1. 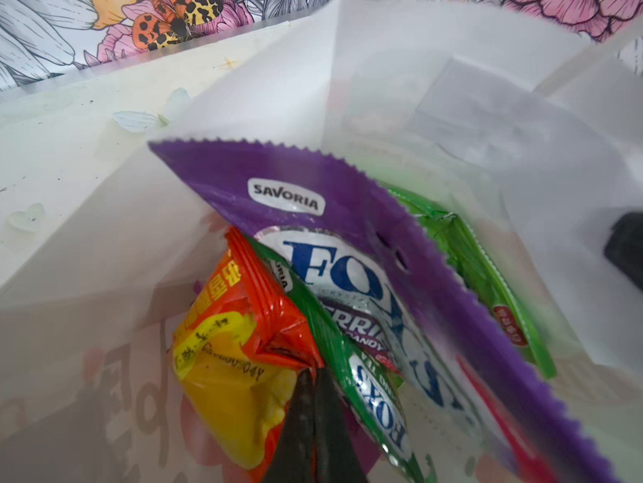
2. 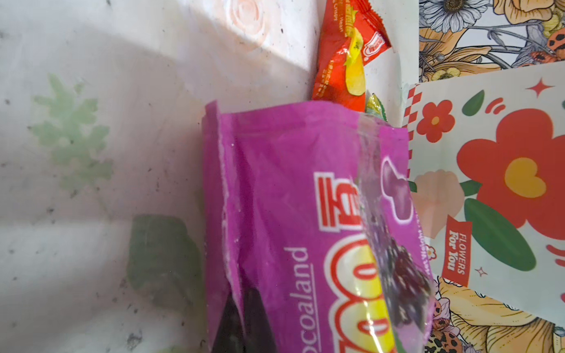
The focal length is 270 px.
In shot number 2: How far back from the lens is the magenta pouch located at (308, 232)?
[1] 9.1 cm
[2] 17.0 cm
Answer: [1]
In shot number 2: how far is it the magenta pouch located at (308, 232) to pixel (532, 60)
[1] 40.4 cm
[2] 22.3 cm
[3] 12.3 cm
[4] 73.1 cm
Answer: [4]
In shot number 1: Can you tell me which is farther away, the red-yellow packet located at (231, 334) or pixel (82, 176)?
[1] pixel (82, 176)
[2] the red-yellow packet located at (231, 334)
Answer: [1]
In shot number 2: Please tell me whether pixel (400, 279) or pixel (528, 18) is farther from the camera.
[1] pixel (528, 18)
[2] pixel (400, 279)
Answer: [1]
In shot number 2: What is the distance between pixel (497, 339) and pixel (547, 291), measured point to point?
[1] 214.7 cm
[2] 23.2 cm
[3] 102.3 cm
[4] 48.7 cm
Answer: [4]
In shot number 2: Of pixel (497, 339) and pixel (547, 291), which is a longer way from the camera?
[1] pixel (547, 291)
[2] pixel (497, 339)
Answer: [2]
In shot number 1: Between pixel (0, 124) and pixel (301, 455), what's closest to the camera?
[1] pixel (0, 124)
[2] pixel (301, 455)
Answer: [2]
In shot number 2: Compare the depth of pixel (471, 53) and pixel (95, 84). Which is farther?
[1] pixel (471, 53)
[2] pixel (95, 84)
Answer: [1]
